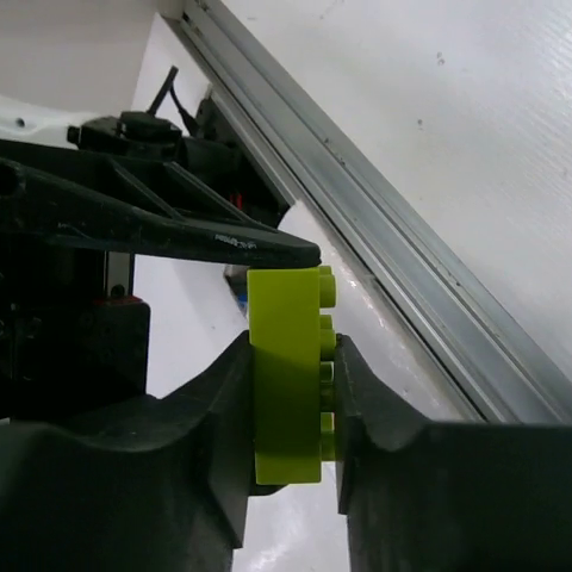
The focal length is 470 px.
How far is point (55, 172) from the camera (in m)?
0.144
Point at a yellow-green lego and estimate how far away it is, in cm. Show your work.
Location: (292, 339)
Edges: (291, 269), (291, 483)
Size in the image = 483 − 269 = 214 px
Actual size ≈ 6.2 cm
Distance = focal length × actual size / size in the image = 470 × 6.2 / 214 = 13.6 cm
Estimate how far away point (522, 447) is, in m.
0.033
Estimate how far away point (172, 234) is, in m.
0.122
